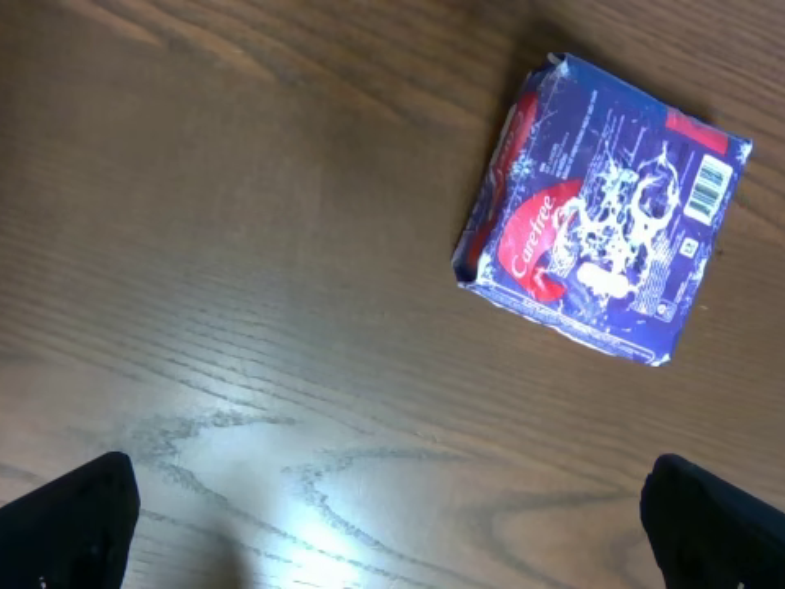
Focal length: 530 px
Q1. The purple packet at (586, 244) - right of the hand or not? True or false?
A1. True

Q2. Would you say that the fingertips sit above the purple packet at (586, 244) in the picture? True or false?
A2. False

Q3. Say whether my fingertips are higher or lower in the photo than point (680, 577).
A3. Higher

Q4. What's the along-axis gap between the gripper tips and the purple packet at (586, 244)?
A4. Roughly 175 mm

